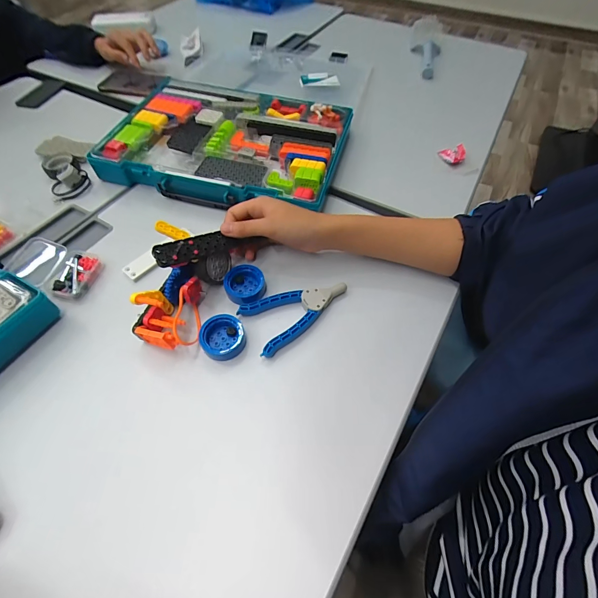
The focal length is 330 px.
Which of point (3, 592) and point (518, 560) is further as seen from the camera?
point (3, 592)

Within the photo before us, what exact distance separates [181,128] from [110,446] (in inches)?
18.78

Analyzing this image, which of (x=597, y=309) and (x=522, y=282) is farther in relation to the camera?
(x=522, y=282)

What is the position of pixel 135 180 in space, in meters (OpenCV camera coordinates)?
(-0.248, -0.180, 0.505)

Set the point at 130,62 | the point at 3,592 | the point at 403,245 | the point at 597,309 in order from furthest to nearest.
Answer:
the point at 130,62, the point at 403,245, the point at 3,592, the point at 597,309

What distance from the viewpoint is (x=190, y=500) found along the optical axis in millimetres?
322

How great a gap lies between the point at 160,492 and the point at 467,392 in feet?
0.963

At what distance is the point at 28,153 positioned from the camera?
569 mm

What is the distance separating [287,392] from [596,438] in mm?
253

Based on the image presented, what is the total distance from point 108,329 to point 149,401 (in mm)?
105

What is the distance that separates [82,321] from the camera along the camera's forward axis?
0.390m

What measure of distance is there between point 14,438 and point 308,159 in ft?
1.565

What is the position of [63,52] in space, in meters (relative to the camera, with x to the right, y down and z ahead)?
(-0.528, -0.552, 0.745)

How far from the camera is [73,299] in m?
0.402

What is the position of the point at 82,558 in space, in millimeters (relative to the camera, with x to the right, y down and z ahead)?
(-185, 221, 283)

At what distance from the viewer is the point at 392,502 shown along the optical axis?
1.054ft

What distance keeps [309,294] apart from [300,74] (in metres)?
0.529

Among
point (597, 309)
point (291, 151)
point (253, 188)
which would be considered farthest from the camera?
point (291, 151)

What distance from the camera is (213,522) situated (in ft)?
1.029

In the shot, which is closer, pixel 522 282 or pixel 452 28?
pixel 522 282

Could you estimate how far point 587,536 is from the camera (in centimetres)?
17.3

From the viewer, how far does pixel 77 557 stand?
0.283 m

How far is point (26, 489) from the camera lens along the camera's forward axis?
0.299 m
